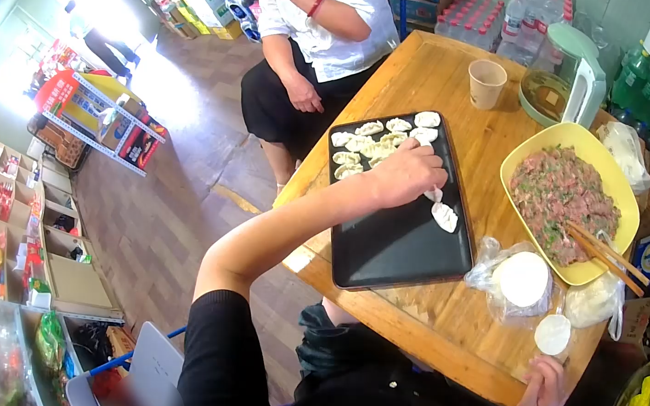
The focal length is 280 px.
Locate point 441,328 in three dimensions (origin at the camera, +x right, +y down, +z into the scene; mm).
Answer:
(177, 192, 378)

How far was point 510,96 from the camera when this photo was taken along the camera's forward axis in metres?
0.48

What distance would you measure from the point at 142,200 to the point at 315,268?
1813 mm

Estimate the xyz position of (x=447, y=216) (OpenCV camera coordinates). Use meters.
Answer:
(0.195, 0.019, 0.421)

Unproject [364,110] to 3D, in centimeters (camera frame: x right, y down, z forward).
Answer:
(7.9, -19.9, 57.4)

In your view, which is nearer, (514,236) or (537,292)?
(537,292)

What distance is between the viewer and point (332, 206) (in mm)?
369

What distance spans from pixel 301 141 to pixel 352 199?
1.983 ft

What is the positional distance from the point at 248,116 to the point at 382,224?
611mm

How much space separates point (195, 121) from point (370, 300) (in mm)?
1883

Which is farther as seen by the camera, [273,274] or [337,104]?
[273,274]

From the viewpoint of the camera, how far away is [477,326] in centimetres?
36.0

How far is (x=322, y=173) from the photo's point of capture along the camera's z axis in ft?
1.79

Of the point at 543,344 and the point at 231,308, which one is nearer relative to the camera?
the point at 231,308

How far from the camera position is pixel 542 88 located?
434 millimetres

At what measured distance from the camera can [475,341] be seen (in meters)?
0.35

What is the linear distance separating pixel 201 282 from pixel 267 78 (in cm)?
67.3

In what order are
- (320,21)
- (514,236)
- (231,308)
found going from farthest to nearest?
(320,21), (514,236), (231,308)

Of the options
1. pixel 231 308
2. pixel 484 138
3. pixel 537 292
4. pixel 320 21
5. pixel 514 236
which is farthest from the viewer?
pixel 320 21

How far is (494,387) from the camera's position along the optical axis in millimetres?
311

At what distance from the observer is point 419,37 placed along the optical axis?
616 mm

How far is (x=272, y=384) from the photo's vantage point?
1.01 m

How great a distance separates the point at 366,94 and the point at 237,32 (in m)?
2.15
